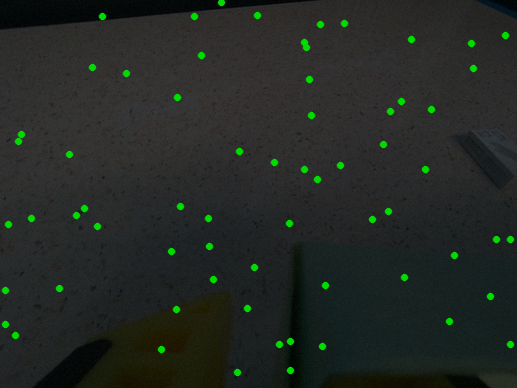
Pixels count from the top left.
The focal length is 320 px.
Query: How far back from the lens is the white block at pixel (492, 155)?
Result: 24.7 centimetres
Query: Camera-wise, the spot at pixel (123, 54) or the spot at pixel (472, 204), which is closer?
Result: the spot at pixel (472, 204)
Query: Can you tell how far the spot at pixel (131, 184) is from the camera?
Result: 20.9 centimetres
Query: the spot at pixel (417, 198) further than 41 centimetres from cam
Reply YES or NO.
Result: NO
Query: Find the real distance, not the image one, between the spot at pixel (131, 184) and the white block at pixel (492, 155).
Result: 27.4 centimetres
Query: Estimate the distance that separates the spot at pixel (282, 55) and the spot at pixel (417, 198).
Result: 21.3 centimetres
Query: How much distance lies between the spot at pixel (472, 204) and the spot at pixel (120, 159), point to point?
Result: 25.8 centimetres
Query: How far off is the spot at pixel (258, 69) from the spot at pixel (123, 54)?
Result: 13.5 centimetres
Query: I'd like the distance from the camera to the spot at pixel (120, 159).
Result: 22.2 centimetres
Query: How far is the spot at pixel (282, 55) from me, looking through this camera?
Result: 34.4 centimetres
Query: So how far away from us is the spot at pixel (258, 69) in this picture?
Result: 32.1 centimetres
